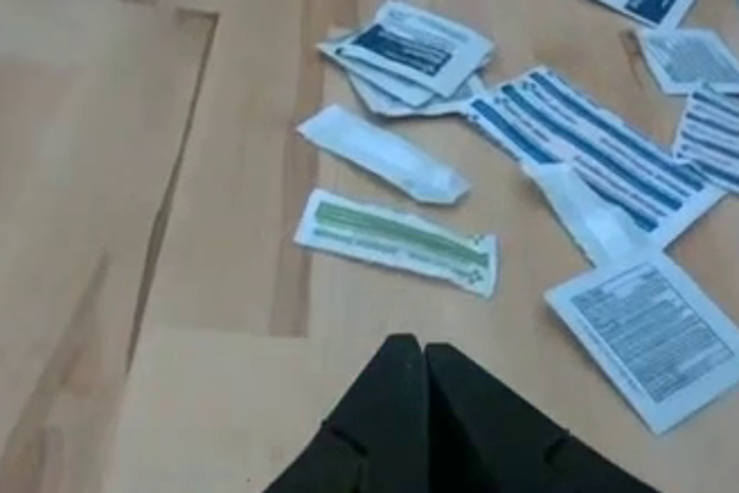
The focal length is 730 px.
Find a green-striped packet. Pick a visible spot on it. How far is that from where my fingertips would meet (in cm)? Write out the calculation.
Where the fingertips would meet: pixel (432, 372), depth ≈ 11.0 cm
Green-striped packet: pixel (350, 228), depth ≈ 22.4 cm
Ahead = object depth - fingertip depth = 22.4 - 11.0 = 11.4 cm
Right of the fingertips ≈ -1.4 cm
Down from the fingertips ≈ -2.4 cm
Distance = √(ahead² + right² + down²) = √(11.4² + (-1.4)² + (-2.4)²) = 11.7 cm
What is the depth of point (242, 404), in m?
0.179
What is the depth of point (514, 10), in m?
0.331
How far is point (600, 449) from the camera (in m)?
0.184
